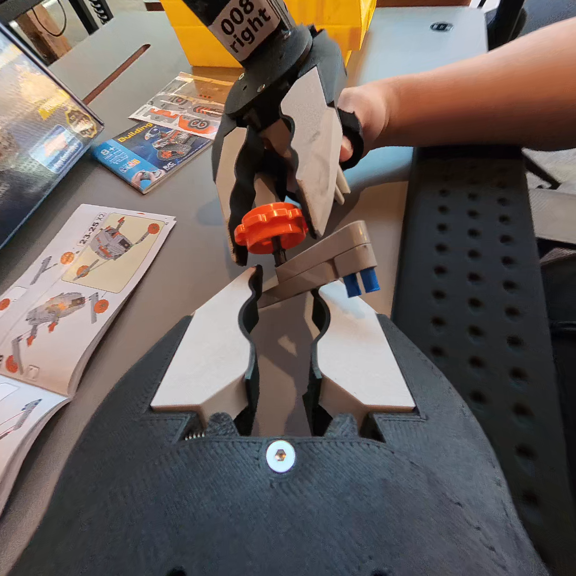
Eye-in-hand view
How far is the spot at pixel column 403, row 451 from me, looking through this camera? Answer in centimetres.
5.4
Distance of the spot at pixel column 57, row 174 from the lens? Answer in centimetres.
27.1
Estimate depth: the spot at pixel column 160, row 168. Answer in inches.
11.7
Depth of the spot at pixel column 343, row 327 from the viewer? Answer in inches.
3.5
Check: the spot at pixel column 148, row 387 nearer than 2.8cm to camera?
No
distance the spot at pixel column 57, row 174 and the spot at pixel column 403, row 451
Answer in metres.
0.394
